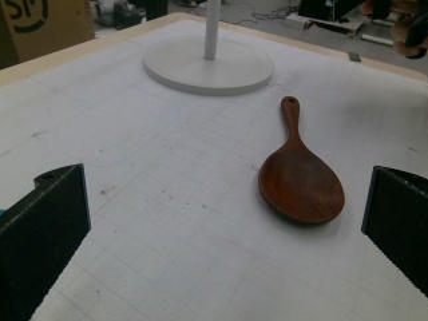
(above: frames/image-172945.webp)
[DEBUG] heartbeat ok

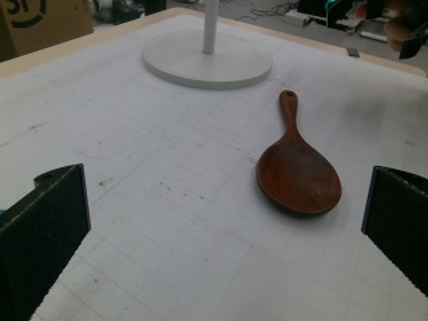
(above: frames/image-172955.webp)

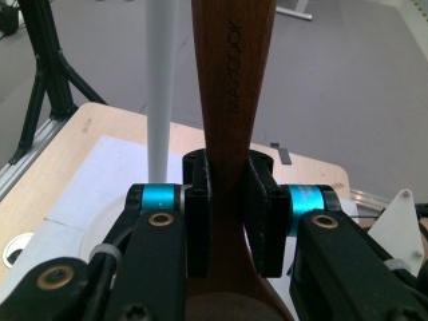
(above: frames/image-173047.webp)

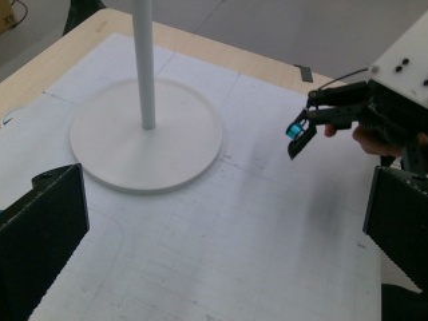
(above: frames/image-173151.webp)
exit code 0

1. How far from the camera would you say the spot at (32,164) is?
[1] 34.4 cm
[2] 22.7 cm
1
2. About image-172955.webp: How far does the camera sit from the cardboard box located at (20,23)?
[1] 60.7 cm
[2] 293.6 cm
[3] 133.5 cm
3
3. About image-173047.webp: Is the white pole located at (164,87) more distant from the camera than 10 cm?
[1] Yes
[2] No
1
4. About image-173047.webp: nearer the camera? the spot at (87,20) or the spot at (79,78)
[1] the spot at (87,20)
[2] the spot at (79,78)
2
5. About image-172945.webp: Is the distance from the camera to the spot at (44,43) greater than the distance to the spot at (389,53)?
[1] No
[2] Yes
1
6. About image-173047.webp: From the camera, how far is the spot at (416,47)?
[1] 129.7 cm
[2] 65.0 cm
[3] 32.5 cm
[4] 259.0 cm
4
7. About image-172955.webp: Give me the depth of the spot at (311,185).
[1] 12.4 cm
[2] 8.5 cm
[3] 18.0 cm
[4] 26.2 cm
4
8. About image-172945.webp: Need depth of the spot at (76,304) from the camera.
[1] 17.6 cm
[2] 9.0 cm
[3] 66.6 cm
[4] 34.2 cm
1
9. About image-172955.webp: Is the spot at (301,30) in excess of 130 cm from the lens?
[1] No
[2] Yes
2
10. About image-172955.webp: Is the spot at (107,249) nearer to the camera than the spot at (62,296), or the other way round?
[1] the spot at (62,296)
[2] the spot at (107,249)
1
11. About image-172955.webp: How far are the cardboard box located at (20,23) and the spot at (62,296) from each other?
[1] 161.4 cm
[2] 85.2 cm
1
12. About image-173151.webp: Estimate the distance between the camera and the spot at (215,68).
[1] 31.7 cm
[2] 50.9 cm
2
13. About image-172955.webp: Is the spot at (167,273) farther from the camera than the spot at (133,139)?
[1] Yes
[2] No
2
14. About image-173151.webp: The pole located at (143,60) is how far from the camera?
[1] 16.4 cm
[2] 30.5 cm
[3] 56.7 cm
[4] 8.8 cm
2
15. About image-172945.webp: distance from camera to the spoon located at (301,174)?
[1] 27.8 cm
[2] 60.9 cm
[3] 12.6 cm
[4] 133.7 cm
1
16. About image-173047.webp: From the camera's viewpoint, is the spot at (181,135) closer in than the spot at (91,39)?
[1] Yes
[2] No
1
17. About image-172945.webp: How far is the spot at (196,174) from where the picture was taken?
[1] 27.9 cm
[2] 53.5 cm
1
